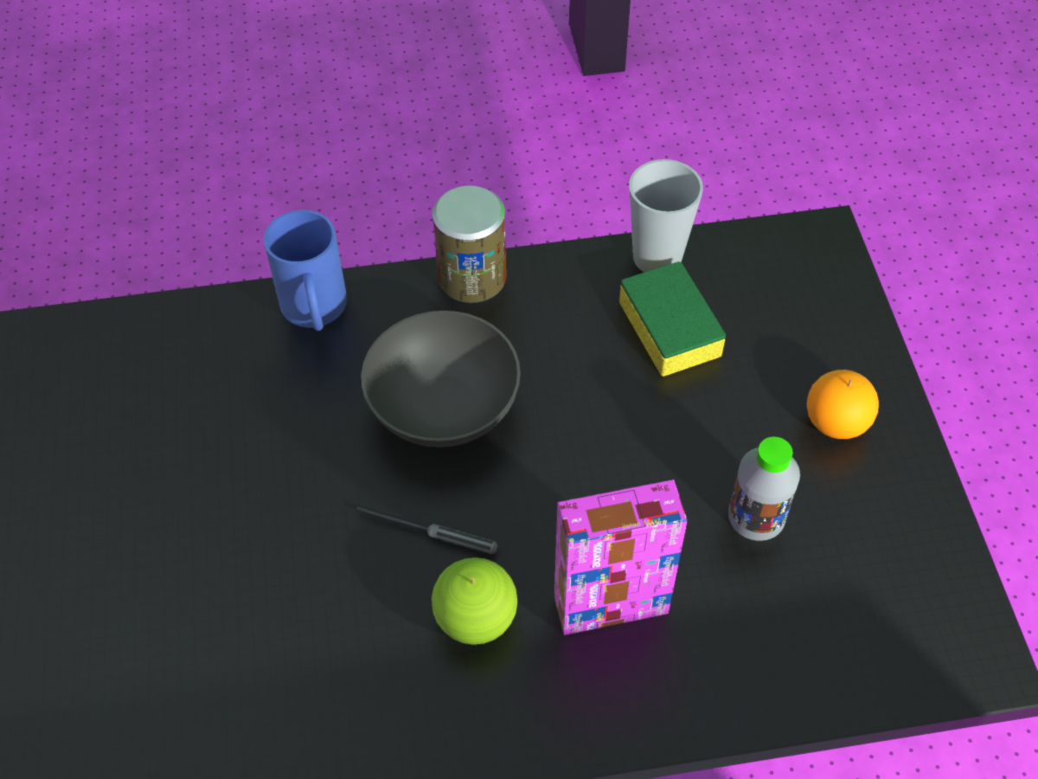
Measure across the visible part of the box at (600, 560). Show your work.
Physical size ≈ 10.9 cm
Endpoints: (556, 569), (681, 544)
Apparent size = √((681 - 556)² + (569 - 544)²) = 127 px
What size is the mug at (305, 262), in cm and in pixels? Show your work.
Physical size ≈ 12.6 cm
Endpoints: (293, 212), (322, 327)
Apparent size = √((322 - 293)² + (327 - 212)²) = 119 px
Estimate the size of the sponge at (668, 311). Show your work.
Physical size ≈ 11.4 cm
Endpoints: (646, 272), (698, 364)
Apparent size = √((698 - 646)² + (364 - 272)²) = 106 px
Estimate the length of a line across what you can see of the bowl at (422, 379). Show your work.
Physical size ≈ 15.6 cm
Endpoints: (362, 379), (519, 379)
Apparent size = 519 - 362 = 157 px
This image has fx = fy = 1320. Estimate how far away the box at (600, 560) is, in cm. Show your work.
Depth = focal length × physical size / apparent size = 1320 × 10.9 / 127 = 113.3 cm
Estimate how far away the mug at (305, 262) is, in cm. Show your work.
Depth = focal length × physical size / apparent size = 1320 × 12.6 / 119 = 139.8 cm
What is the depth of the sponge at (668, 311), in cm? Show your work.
Depth = focal length × physical size / apparent size = 1320 × 11.4 / 106 = 142.0 cm
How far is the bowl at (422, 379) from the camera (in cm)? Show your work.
Depth = focal length × physical size / apparent size = 1320 × 15.6 / 157 = 131.2 cm
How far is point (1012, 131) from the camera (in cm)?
248.7
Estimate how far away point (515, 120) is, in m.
2.51
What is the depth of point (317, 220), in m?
1.35
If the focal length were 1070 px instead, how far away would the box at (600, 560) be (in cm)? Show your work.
Depth = focal length × physical size / apparent size = 1070 × 10.9 / 127 = 91.8 cm
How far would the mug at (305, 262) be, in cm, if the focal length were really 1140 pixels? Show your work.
Depth = focal length × physical size / apparent size = 1140 × 12.6 / 119 = 120.7 cm
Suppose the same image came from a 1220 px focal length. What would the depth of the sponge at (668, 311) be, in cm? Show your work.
Depth = focal length × physical size / apparent size = 1220 × 11.4 / 106 = 131.2 cm
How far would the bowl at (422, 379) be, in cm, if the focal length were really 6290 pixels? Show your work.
Depth = focal length × physical size / apparent size = 6290 × 15.6 / 157 = 625.0 cm
